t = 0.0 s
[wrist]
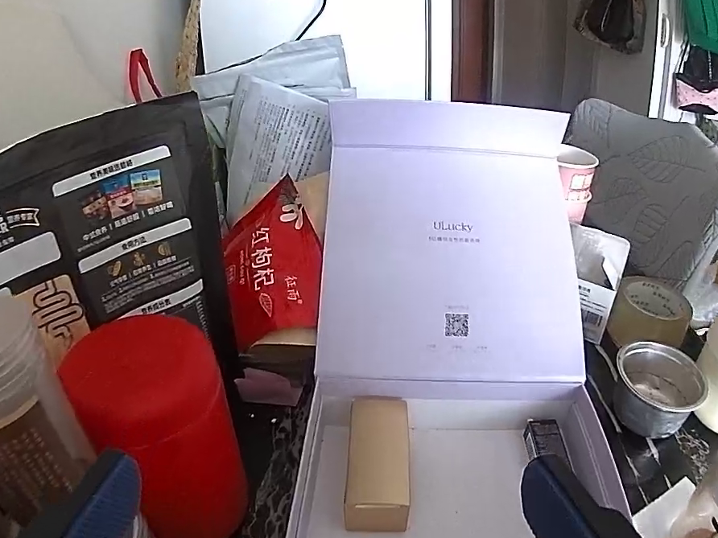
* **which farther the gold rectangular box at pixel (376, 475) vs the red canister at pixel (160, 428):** The gold rectangular box.
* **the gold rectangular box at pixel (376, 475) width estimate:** 4 cm.
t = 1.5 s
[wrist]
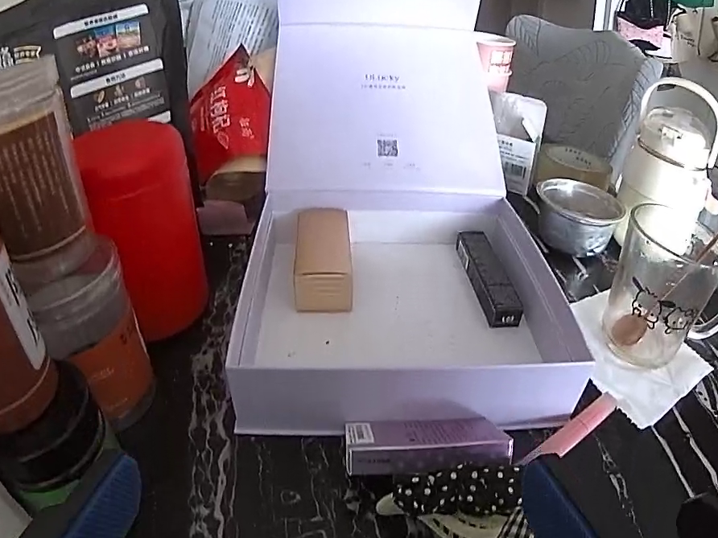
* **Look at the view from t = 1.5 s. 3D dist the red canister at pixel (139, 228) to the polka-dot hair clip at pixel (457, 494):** 25 cm.
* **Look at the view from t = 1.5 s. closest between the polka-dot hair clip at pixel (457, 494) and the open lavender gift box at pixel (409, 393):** The polka-dot hair clip.
